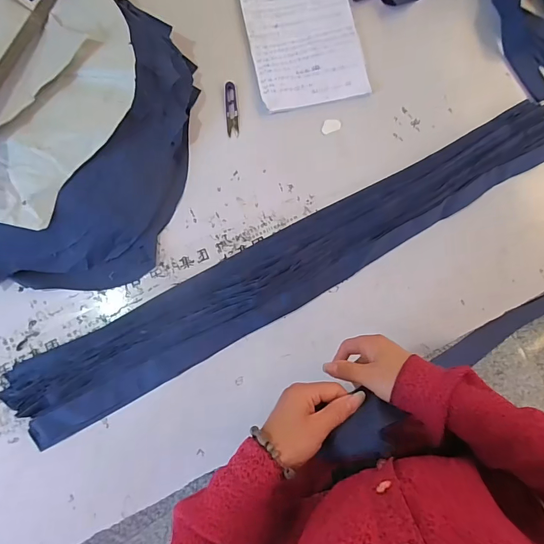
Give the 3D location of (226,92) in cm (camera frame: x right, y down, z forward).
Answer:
(-8.6, -34.1, 72.1)

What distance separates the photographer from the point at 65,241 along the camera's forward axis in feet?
2.14

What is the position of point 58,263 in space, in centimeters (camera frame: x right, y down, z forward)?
(-36.6, -1.5, 66.8)

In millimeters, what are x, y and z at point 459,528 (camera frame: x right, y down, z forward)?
(121, 165, 242)

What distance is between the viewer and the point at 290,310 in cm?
64.3

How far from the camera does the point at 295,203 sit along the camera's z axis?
0.70 metres

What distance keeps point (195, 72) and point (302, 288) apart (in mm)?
467

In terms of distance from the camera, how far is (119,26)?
606 mm

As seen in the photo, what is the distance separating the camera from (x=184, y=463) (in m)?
0.65

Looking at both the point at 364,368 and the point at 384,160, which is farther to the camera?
the point at 384,160

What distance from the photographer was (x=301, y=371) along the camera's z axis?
65.7cm

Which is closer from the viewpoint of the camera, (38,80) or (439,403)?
(439,403)

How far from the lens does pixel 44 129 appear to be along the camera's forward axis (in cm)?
60.0

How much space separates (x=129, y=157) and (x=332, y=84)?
0.40 m

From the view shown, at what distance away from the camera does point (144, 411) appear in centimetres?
66.1

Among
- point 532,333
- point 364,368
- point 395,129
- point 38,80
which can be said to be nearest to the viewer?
point 364,368

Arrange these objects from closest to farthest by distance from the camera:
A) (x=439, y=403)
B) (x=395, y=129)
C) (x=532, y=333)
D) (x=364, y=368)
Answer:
(x=439, y=403)
(x=364, y=368)
(x=395, y=129)
(x=532, y=333)

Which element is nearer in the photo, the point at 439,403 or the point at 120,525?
the point at 439,403

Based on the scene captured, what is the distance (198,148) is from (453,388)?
58.0 cm

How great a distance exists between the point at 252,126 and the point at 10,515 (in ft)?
2.54

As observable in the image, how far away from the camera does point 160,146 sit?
66.0cm

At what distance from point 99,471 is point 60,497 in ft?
0.22

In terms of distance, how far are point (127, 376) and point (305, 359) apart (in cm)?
30.1
